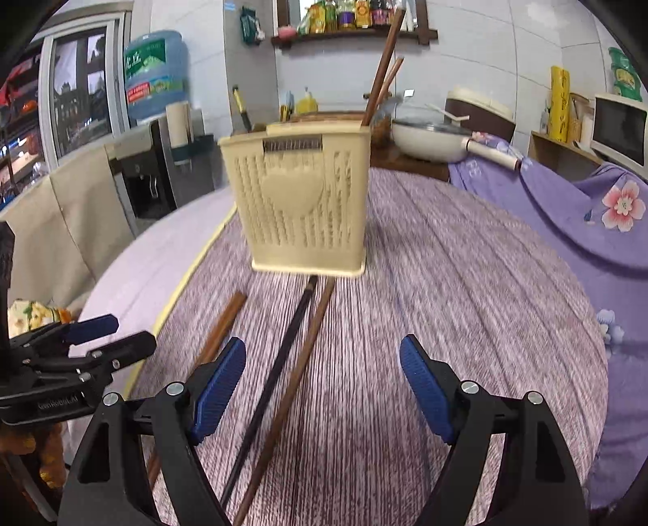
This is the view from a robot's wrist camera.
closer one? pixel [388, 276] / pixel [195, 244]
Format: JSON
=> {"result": "pixel [388, 276]"}
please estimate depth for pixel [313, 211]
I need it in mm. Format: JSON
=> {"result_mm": 228}
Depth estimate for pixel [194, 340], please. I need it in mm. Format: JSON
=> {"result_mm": 209}
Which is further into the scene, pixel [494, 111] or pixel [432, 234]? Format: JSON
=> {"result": "pixel [494, 111]"}
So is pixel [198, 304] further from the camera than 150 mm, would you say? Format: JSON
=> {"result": true}
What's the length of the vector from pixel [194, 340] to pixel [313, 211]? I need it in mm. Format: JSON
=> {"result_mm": 168}
